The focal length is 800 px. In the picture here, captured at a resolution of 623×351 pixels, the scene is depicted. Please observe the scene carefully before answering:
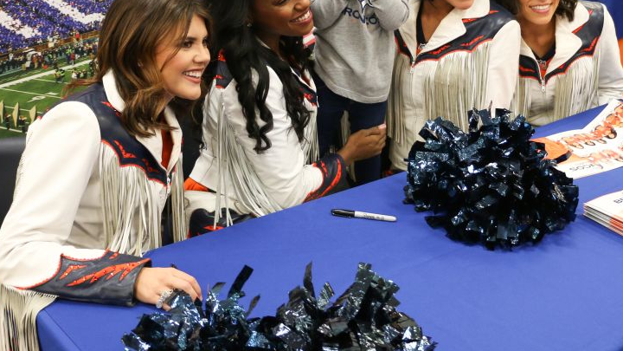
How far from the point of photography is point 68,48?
10.6 ft

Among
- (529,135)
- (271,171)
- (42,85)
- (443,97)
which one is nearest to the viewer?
(529,135)

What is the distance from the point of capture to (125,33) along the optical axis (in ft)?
5.49

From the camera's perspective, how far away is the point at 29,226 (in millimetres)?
1499

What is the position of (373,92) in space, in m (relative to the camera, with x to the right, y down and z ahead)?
(0.18, -0.24, 2.33)

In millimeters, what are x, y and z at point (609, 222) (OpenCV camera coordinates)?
(634, 100, 1661)

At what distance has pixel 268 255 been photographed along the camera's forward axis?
161cm

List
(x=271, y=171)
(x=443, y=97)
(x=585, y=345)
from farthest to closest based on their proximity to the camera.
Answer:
(x=443, y=97)
(x=271, y=171)
(x=585, y=345)

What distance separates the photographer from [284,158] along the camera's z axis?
6.44ft

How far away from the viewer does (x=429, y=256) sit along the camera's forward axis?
5.20 feet

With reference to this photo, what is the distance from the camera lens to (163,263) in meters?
1.59

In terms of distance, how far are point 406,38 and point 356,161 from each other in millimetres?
404

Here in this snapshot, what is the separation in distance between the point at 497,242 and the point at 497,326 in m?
0.29

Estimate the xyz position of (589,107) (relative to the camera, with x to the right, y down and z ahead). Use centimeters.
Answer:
(89, -22, 250)

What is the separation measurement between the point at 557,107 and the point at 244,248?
125 centimetres

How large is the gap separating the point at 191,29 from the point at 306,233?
0.49 metres

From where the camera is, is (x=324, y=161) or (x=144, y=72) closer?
(x=144, y=72)

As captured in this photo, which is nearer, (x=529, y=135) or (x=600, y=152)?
(x=529, y=135)

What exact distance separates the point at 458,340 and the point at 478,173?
411 mm

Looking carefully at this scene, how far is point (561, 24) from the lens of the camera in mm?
2406

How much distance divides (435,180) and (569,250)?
0.32 meters

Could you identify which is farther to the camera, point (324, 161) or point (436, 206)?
point (324, 161)

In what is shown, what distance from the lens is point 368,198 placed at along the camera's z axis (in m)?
1.86
